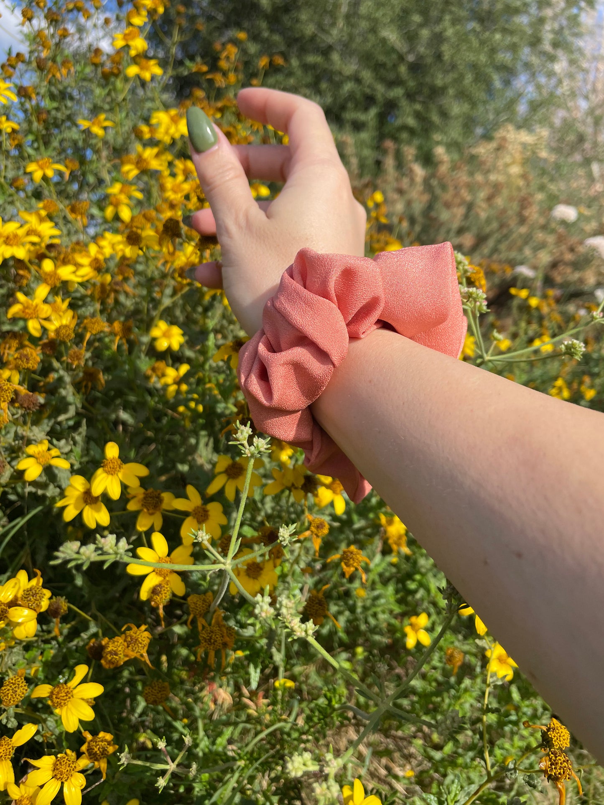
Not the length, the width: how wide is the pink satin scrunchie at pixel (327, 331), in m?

0.115 metres

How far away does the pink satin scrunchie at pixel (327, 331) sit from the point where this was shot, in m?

0.268 metres

